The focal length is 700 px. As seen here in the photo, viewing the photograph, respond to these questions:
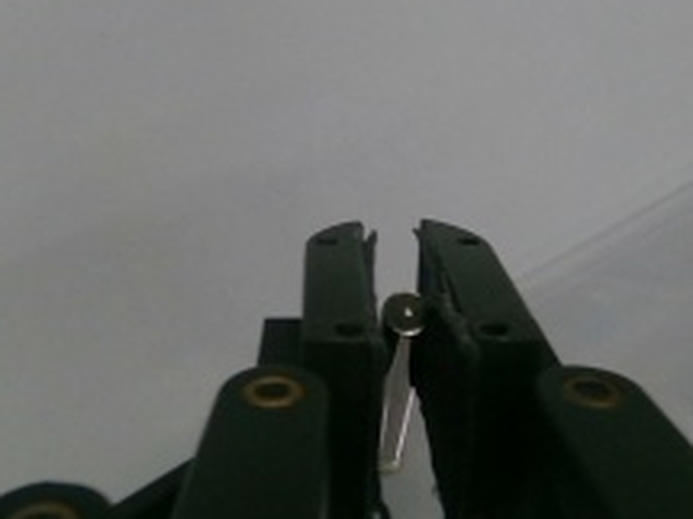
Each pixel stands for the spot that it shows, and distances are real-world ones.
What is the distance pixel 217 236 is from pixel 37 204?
0.136 ft

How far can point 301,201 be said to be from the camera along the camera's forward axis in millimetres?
162

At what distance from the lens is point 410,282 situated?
6.25 inches

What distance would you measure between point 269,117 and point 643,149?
0.094 meters

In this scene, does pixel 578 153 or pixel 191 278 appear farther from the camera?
pixel 578 153

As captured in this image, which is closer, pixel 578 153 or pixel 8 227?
pixel 8 227

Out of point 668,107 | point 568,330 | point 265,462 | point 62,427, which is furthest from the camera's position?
point 668,107

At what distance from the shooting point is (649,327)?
16.2 centimetres

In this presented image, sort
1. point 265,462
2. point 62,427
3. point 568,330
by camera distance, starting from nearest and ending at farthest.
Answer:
1. point 265,462
2. point 62,427
3. point 568,330

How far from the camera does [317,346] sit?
7.9 centimetres

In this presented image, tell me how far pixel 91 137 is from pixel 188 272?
0.041 metres

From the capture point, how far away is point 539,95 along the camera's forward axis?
18.0 centimetres

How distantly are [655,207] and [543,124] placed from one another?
0.111 ft

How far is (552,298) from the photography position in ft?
0.529

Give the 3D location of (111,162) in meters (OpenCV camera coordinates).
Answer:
(-0.055, -0.023, 0.160)

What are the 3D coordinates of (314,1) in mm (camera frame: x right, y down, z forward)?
(-9, -68, 183)

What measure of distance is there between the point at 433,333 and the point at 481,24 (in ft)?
0.406

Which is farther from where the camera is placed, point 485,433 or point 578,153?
point 578,153

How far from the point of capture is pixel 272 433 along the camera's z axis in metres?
0.067

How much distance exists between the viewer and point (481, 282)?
3.52 inches

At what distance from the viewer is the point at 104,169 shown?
0.523ft

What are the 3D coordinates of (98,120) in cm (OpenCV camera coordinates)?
(-5.9, -3.3, 16.4)

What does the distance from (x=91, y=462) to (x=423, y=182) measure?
9.5 centimetres
